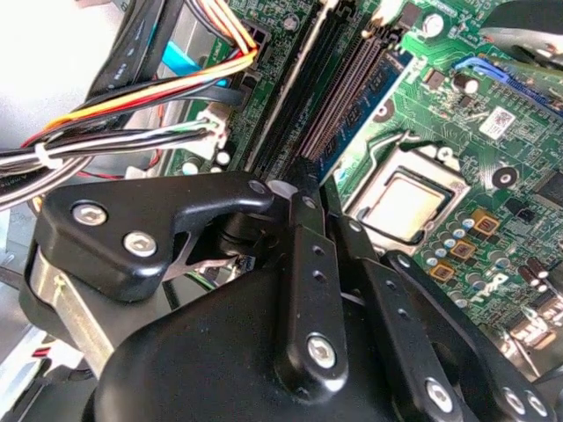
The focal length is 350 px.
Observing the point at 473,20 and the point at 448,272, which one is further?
the point at 448,272

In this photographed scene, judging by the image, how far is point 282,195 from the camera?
129mm

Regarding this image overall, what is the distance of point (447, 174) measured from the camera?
6.75 inches

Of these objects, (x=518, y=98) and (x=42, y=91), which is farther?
(x=42, y=91)

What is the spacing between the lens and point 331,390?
6.3cm

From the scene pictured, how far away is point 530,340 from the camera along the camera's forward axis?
0.224 metres

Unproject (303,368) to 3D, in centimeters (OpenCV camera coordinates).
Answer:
(0.4, 2.9, 6.2)

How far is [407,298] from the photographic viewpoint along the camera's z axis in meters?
0.095

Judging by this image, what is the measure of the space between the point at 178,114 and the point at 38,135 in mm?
64

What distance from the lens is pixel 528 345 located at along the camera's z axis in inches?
8.85

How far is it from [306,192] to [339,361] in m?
0.076

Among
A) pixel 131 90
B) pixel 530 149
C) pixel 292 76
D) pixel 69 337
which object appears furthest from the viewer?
pixel 530 149

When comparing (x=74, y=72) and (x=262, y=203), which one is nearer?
(x=262, y=203)

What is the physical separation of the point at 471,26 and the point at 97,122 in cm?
15.1

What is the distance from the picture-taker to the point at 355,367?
0.075 meters

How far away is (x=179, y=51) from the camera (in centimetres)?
11.7

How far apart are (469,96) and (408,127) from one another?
2.9 cm

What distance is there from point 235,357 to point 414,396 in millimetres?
35

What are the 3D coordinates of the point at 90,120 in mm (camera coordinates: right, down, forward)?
(-64, -29, 115)

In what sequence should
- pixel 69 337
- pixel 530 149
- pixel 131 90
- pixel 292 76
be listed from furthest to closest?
pixel 530 149, pixel 292 76, pixel 131 90, pixel 69 337

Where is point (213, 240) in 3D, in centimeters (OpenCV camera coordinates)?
(-2.2, 1.1, 11.4)

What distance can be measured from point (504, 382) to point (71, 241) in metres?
0.103

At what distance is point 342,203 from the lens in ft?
0.609
